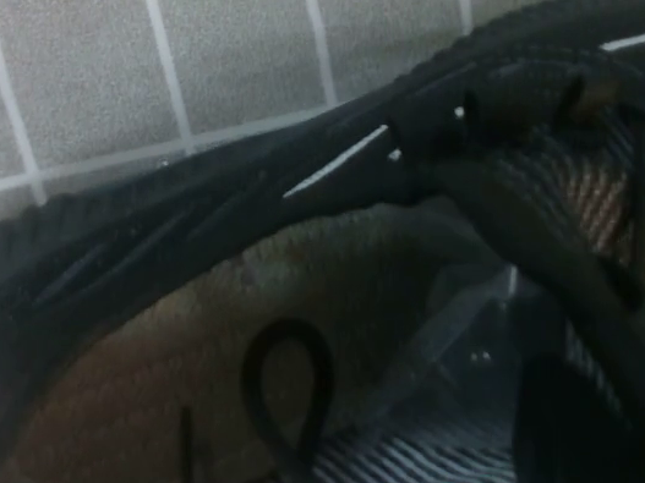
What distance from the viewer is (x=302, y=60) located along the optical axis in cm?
19.1

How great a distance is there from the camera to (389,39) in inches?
7.64

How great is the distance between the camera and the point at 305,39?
0.624ft

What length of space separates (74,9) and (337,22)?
65 millimetres

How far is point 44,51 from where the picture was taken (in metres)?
0.179

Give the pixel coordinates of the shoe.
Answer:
(160, 275)

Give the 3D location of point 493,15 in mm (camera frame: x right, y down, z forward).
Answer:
(45, -59, 198)

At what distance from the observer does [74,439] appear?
0.185m

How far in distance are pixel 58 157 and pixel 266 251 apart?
0.057 m

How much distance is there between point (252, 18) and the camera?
0.187 meters

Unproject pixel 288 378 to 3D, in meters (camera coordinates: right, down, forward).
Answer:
(-0.009, 0.037, 0.196)

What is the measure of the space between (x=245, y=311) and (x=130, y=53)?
7.1 cm

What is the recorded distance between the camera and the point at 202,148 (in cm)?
18.8

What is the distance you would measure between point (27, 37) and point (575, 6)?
0.138 meters

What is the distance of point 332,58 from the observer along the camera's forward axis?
0.192 m
